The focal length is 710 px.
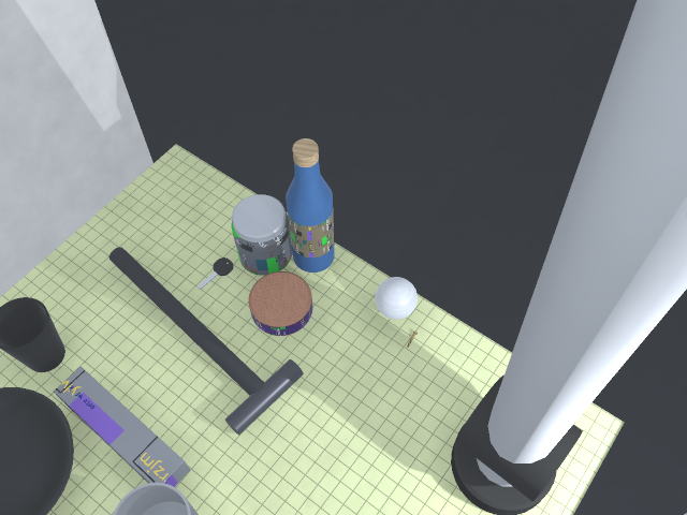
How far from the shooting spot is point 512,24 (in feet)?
8.81

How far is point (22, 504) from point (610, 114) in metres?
0.82

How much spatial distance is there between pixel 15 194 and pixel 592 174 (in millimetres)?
971

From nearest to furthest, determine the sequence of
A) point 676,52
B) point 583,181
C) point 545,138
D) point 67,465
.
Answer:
point 676,52
point 583,181
point 67,465
point 545,138

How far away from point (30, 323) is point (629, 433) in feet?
4.96

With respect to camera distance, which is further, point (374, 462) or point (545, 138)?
point (545, 138)

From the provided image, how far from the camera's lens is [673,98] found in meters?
0.22

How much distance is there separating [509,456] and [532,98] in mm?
1983

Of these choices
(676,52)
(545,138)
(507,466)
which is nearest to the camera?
(676,52)

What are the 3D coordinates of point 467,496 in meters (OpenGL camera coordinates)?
(0.145, -0.279, -0.827)

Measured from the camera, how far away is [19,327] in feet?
2.99

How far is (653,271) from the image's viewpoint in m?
0.30

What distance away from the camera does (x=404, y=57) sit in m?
2.59

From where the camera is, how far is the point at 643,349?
1959 mm

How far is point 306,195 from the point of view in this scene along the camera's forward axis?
0.87m

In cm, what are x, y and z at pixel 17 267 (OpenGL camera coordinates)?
(-52.4, -1.6, -113.9)

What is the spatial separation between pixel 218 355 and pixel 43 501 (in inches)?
10.28

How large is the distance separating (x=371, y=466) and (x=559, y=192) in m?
1.61

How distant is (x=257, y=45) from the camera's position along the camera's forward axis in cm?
263.0

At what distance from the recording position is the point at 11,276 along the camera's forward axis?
1.14m

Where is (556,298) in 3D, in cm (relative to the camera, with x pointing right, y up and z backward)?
(11.4, -2.2, -38.0)

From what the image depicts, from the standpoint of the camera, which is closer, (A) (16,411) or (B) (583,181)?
(B) (583,181)

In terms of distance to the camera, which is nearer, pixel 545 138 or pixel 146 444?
pixel 146 444
